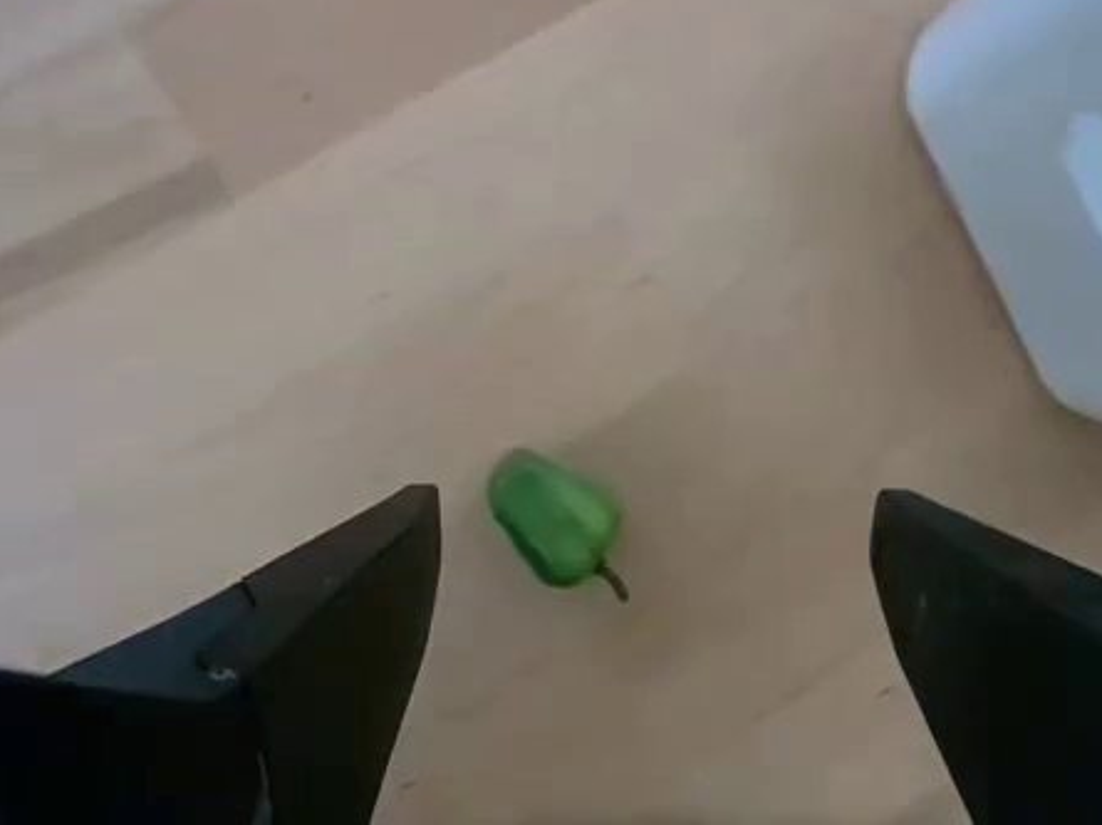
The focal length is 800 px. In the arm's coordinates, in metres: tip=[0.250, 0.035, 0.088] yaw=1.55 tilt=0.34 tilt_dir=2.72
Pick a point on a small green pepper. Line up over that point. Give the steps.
Small green pepper: at (553, 521)
Going straight down, the gripper lands at: (545, 444)
Gap right in the image ≈ 0.000 m
Gap up in the image ≈ -0.017 m
Image right, in the arm's axes = (cos(yaw), sin(yaw)) = (cos(1.55), sin(1.55)) = (0.021, 1.000)
Image up, in the arm's axes = (-sin(yaw), cos(yaw)) = (-1.000, 0.021)
Move = gap right × image right + gap up × image up = 0.000 × (0.021, 1.000) + (-0.017) × (-1.000, 0.021) = (0.017, 0.000) m
Goal = tip + move = (0.250, 0.035) + (0.017, 0.000) = (0.267, 0.035) m
Length of the move = √(0.017² + 0.000²) = 0.017 m
Lined up already (within 0.02 m)? 0.017 < 0.02, so yes
